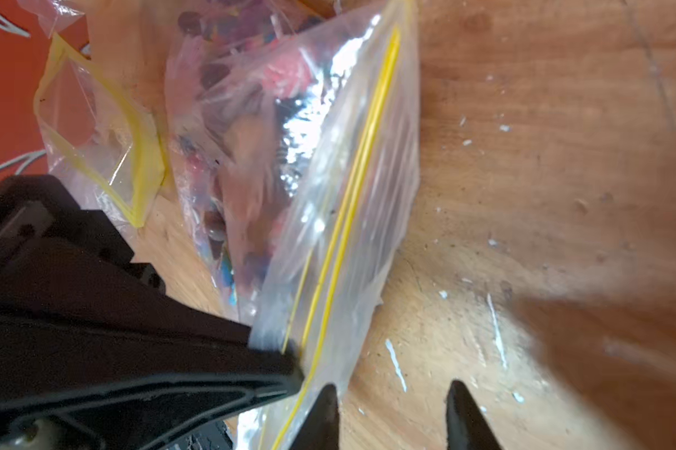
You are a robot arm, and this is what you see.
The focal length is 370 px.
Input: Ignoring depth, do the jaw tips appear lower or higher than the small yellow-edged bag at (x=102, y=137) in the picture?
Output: Lower.
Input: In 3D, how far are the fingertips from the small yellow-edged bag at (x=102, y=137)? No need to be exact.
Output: 35cm.
